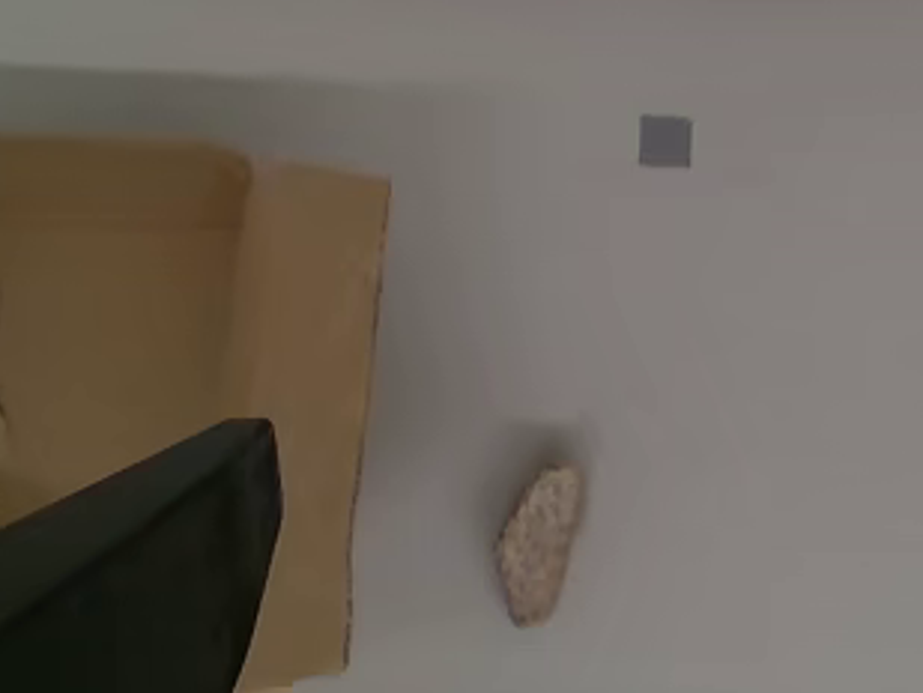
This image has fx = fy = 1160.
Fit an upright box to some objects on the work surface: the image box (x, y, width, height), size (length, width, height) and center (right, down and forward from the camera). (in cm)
1. brown rock: [496, 466, 89, 161], [6.5, 2.9, 3.0], [3.2, 8.2, 49.0] cm

